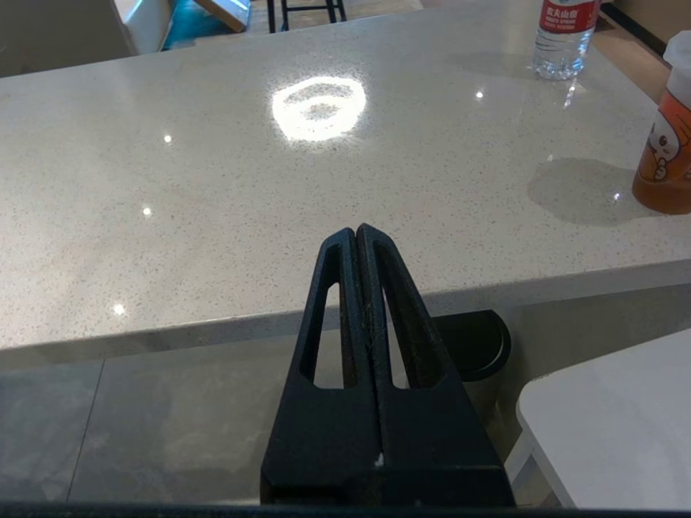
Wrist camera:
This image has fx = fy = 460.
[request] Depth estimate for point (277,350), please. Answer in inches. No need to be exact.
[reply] ~52 inches.
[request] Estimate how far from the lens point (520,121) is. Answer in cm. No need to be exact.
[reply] ~56 centimeters.
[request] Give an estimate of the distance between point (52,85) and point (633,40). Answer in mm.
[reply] ~2686 millimeters.
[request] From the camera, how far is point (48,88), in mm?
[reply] ~745 millimeters.
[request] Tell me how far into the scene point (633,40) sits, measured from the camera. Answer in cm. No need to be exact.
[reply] ~241 centimeters.
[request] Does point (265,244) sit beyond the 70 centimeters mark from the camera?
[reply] No.
